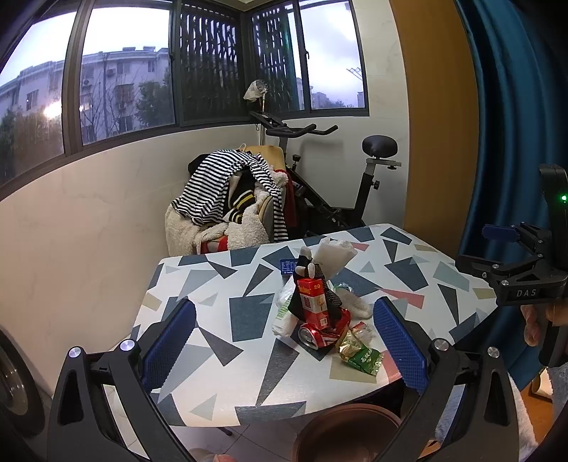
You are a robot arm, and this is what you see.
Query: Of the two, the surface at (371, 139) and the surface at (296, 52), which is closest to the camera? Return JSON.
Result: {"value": "surface at (371, 139)"}
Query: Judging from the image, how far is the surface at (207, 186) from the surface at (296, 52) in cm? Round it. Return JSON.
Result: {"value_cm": 148}
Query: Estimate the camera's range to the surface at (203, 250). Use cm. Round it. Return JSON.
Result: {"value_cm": 99}
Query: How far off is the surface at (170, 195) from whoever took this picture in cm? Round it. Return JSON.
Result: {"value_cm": 112}
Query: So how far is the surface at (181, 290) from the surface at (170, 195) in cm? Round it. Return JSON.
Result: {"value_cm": 76}
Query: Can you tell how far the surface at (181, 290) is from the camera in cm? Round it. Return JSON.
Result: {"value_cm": 58}
